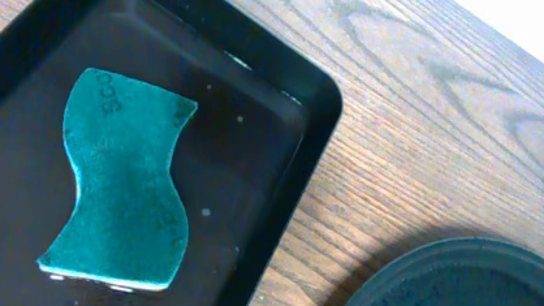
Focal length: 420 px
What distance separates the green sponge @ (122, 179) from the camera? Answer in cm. about 22.9 cm
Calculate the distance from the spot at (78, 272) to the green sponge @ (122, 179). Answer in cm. about 5.4 cm
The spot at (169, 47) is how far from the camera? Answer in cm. about 29.8 cm
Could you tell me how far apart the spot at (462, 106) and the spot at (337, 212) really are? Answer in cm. about 17.9 cm
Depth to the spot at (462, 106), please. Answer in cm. about 39.9 cm
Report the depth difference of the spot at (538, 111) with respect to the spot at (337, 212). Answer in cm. about 13.0 cm
